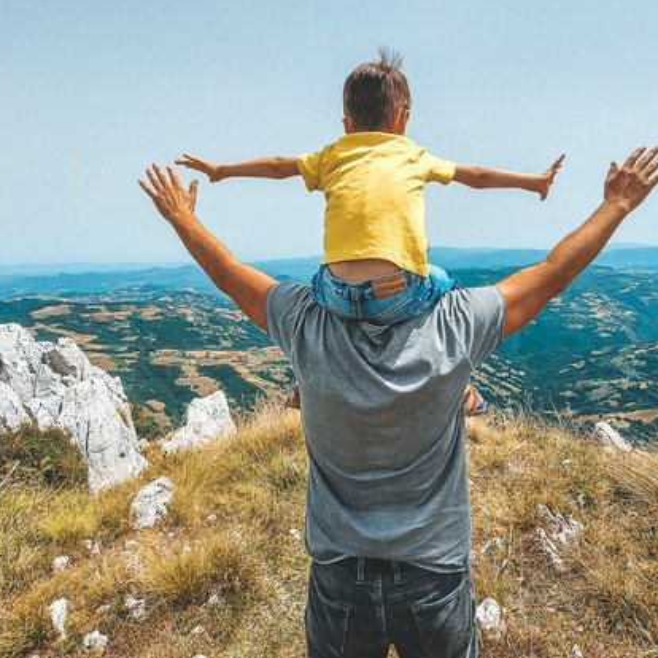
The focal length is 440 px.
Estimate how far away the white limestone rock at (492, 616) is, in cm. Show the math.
Opposite edges: (491, 596), (491, 632)
True span ~ 29.5 cm
Apparent span = 632 - 596 = 36 px
Depth = focal length * true span / apparent span = 440 * 29.5 / 36 = 360.6 cm
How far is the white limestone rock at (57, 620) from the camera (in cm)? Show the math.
Opposite edges: (63, 598), (61, 638)
True span ~ 34.4 cm
Apparent span = sqrt((63 - 61)**2 + (638 - 598)**2) = 40 px
Depth = focal length * true span / apparent span = 440 * 34.4 / 40 = 378.4 cm
